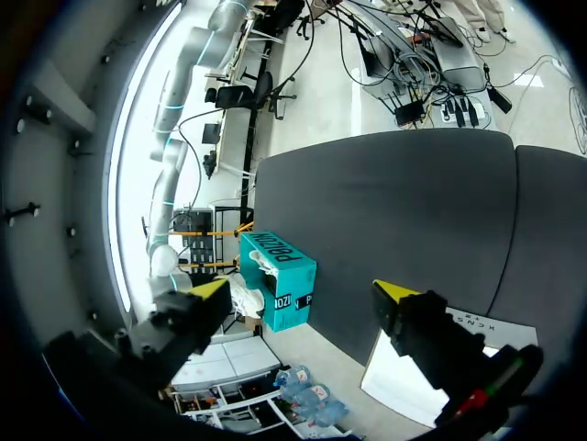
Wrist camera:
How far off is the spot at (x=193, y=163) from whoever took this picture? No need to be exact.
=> That's 2.8 metres.
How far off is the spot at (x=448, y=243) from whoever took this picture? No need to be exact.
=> That's 0.3 metres.
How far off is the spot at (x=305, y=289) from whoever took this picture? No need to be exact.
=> That's 0.7 metres.
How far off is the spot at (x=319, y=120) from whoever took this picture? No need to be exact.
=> That's 1.8 metres.
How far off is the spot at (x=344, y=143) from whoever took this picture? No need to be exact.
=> That's 0.6 metres.
